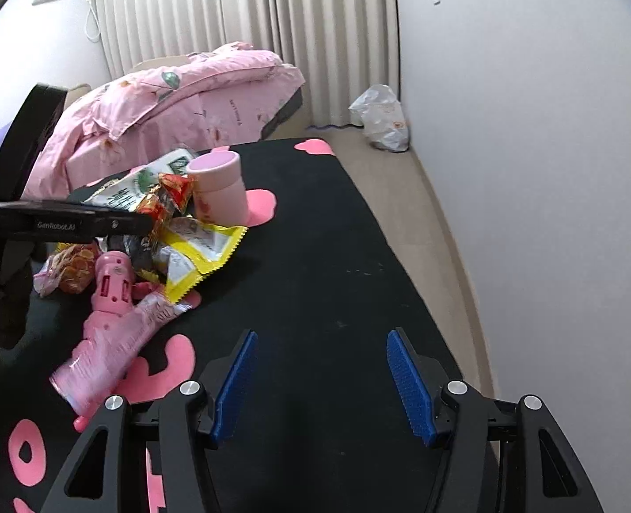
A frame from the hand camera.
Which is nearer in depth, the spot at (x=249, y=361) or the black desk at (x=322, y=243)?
the spot at (x=249, y=361)
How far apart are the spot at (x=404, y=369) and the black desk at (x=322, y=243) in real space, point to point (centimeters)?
It comes to 14.7 cm.
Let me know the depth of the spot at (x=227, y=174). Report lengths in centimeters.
The camera is 21.5 cm from the spot at (x=227, y=174).
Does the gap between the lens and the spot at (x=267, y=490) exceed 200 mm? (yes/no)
no
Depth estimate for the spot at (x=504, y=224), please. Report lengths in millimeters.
532 mm or so.
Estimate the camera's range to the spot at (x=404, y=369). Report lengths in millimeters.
The camera is 93 mm from the spot at (x=404, y=369).
